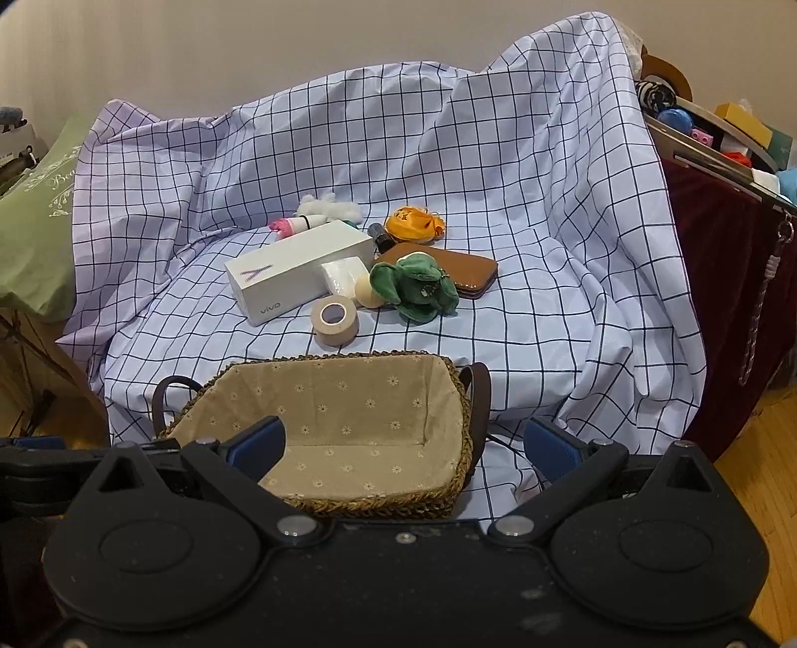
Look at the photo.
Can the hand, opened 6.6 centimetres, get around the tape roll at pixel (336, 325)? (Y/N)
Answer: Y
